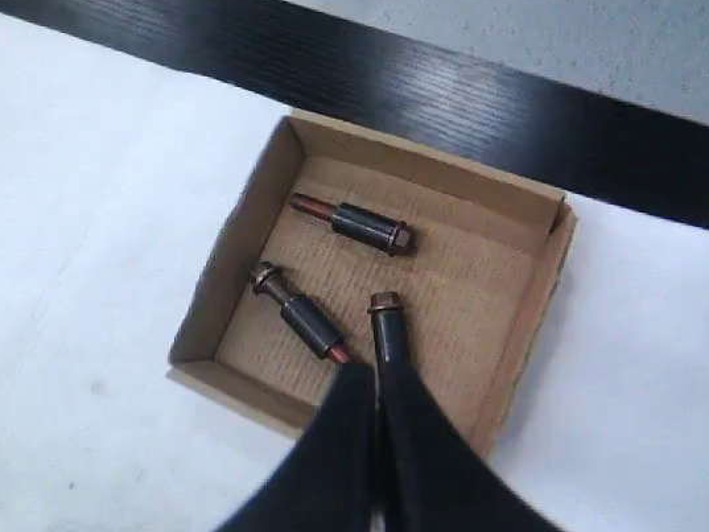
**Work out how far the black strip at 482,100 is from the camera's viewpoint. Give it in cm. Round it.**
39

**Work out how far the point at 638,306 is from the camera's viewpoint. Give it in cm. Round it.**
34

**Work out how far the box at 527,334 is from the camera's viewpoint. Give it in cm. Round it.**
31

**Work out how far the point at 349,499 is from the camera's viewpoint. Give it in cm. Round it.**
8

**Work out how far the point at 475,244 is from the camera's viewpoint. Give it in cm. Round it.**
37

**Work out how far the point at 403,464 is from the camera's viewpoint. Give it in cm. Round it.**
8

**what depth is the point at 252,239 at
Give it in cm. Round it.**
38

**Depth of the point at 598,444 from the viewer, in cm? Round it.**
33

